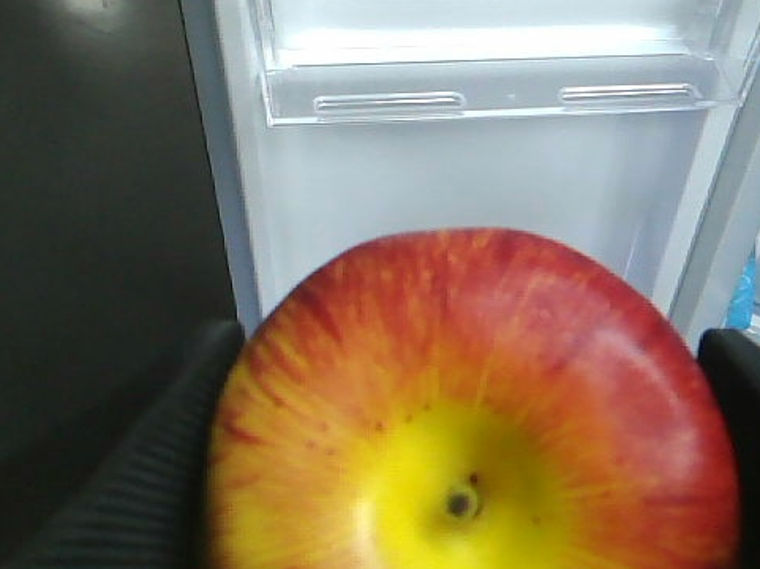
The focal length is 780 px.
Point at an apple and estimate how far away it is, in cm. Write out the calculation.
Pixel: (465, 410)
Edges: (218, 410), (718, 410)
Size in the image = 718 - 218 = 500 px
Physical size ≈ 6.1 cm
Depth = focal length * physical size / size in the image = 780 * 6.1 / 500 = 9.5 cm
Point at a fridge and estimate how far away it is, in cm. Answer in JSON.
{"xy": [566, 37], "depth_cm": 47.2}
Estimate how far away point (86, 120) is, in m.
1.85
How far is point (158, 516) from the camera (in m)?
0.08
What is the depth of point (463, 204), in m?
0.56
